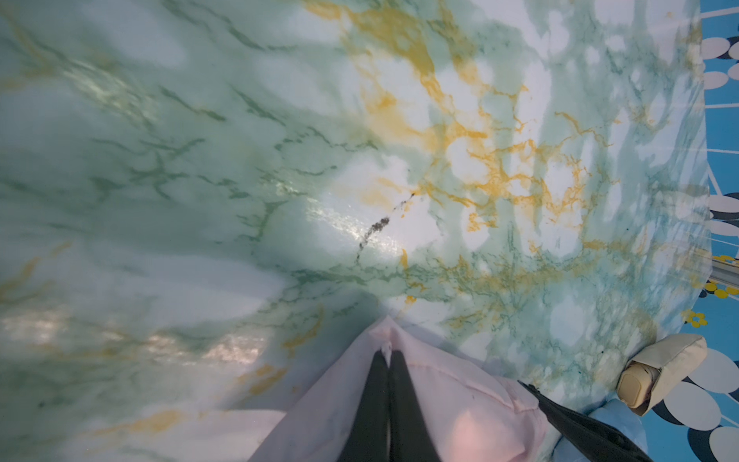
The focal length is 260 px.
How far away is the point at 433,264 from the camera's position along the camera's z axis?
0.430 feet

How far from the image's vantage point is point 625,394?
385 millimetres

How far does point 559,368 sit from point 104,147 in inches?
13.80

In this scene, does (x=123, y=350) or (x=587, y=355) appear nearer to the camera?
(x=123, y=350)

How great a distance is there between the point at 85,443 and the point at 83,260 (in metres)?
0.06

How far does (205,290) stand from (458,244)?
0.11m

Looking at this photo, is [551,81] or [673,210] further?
[673,210]

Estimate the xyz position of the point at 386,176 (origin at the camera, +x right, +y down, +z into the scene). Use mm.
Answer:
(7, -21, 104)

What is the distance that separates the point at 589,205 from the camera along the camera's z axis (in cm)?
18.9

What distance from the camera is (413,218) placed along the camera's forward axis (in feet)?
0.38

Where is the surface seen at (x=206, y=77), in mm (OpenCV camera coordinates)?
(-43, -38, 70)

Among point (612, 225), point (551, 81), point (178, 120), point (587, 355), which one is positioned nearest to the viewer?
point (178, 120)

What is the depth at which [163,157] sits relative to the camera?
0.07m

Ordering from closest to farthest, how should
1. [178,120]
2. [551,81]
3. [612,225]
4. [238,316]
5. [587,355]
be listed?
1. [178,120]
2. [238,316]
3. [551,81]
4. [612,225]
5. [587,355]

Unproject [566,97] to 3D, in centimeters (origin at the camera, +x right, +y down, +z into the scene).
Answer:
(11.1, -7.1, 13.9)

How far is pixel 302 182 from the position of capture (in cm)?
9.0

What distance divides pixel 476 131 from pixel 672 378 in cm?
55.1

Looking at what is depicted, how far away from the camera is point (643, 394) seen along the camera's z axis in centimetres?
36.9

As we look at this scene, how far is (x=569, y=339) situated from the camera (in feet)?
0.81

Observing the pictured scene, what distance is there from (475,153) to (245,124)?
0.10 m

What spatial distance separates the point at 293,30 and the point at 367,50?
0.079 feet

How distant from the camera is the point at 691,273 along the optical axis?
0.44 m

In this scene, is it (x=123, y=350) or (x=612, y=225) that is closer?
(x=123, y=350)
